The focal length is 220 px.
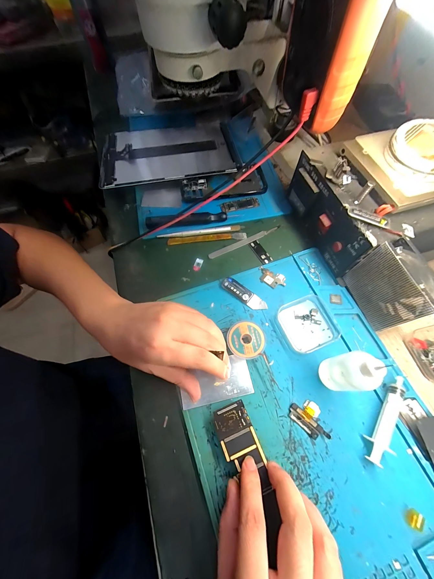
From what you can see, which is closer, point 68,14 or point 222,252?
point 222,252

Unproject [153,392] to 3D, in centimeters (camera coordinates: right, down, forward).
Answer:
(-7.2, 11.6, 24.8)

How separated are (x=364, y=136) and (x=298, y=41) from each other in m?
0.131

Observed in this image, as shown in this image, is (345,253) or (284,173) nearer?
(345,253)

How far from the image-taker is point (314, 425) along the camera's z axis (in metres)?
0.230

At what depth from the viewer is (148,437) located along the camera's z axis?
0.231m

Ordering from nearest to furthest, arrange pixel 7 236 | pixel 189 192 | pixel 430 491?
pixel 430 491
pixel 7 236
pixel 189 192

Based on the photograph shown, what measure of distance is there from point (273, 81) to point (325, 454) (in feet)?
1.509

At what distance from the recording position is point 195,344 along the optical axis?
0.698 ft

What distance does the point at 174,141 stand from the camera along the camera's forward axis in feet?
1.356

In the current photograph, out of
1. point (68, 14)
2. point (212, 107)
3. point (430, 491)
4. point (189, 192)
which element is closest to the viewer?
point (430, 491)

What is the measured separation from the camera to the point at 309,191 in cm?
29.5

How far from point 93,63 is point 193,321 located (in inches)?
26.82

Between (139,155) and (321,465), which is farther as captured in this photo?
(139,155)

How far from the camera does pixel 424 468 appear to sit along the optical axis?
0.699 ft

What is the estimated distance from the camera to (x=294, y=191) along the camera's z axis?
327 mm

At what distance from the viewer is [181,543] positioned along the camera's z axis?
0.195m

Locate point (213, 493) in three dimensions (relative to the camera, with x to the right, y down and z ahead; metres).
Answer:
(-0.003, 0.195, 0.209)

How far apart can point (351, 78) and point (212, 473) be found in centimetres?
38.0

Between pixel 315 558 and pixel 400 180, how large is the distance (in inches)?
13.33

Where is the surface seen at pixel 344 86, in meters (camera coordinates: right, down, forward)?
(0.110, -0.175, 0.189)

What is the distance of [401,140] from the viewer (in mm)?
235

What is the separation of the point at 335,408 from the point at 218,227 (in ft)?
0.914
